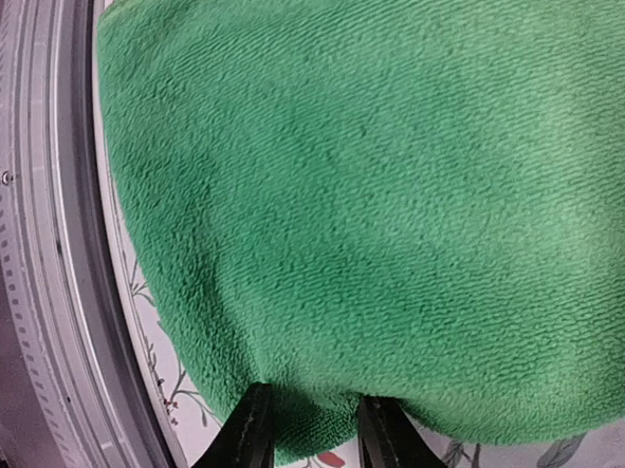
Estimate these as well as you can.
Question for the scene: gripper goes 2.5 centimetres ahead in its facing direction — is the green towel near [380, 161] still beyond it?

No

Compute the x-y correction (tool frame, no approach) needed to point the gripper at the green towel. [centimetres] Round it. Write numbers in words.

One centimetre to the right, then six centimetres up

